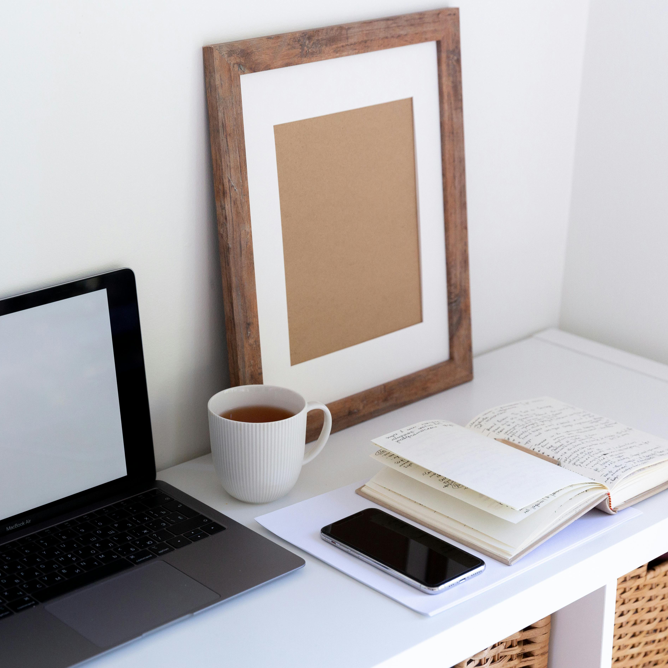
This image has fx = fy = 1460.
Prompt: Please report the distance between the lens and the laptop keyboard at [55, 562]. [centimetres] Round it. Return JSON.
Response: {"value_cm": 109}

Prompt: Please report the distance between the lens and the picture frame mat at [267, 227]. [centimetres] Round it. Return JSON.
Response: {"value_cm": 122}

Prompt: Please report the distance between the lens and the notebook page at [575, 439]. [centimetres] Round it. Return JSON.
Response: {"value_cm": 122}

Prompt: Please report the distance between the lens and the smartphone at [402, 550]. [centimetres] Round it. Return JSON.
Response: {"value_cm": 111}

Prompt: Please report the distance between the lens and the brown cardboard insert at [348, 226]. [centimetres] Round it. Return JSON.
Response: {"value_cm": 128}

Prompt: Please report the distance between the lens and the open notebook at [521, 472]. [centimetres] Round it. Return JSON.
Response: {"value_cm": 114}

